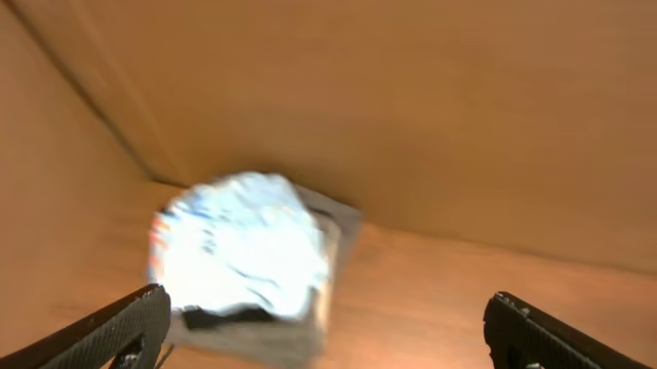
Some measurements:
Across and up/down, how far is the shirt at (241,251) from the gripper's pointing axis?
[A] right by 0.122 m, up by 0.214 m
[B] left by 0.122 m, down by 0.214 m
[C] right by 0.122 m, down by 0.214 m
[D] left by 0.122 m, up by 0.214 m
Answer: [B]
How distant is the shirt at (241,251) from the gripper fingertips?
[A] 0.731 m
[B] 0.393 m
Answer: [B]
